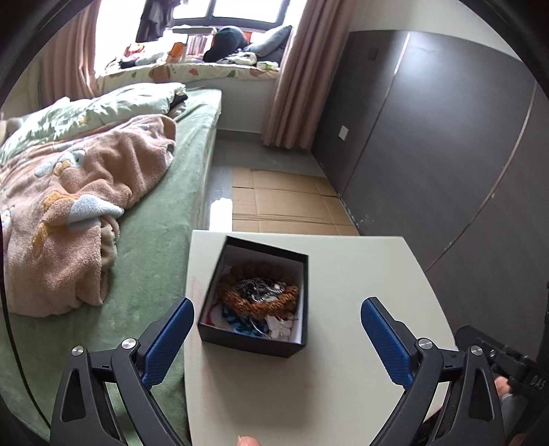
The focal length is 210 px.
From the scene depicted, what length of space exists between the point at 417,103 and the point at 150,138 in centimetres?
101.2

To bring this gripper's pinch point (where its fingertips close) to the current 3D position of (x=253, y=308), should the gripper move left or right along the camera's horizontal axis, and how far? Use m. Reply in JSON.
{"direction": "left", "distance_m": 0.023}

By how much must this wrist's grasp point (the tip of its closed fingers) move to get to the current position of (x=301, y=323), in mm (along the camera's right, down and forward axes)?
(26, 52, 74)

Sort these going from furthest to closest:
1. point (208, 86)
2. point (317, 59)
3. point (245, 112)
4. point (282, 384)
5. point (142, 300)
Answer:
1. point (245, 112)
2. point (208, 86)
3. point (317, 59)
4. point (142, 300)
5. point (282, 384)

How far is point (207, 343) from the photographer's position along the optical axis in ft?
0.678

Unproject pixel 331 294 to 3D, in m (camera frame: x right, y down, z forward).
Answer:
(0.081, 0.081, 0.294)

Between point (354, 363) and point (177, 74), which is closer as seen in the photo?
point (354, 363)

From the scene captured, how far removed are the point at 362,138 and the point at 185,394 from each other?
1307mm

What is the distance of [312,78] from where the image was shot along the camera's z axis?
1.175m

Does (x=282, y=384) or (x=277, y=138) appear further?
(x=277, y=138)

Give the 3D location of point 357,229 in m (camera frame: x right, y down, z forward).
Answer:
(0.460, -0.056, 1.137)

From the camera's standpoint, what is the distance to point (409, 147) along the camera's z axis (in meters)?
0.733

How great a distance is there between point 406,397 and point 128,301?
28.3 centimetres

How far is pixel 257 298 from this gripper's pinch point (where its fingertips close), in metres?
0.110

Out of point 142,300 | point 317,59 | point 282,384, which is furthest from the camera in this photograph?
point 317,59

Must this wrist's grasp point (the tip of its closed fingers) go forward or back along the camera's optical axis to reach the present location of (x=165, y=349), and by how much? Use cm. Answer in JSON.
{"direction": "back", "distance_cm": 5.9}

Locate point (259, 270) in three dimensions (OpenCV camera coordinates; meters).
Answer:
(-0.020, 0.039, 0.263)

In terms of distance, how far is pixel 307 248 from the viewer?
0.345 metres

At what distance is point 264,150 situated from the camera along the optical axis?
157.7cm

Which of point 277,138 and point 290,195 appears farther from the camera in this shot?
point 277,138

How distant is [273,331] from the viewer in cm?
21.9

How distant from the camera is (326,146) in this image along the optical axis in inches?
58.33

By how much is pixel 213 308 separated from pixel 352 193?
114.9 cm

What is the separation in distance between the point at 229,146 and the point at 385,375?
5.493 feet

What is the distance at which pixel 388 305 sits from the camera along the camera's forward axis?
0.297m

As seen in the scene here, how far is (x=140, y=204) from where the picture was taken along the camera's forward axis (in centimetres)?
32.3

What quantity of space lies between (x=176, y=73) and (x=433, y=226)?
180.5 centimetres
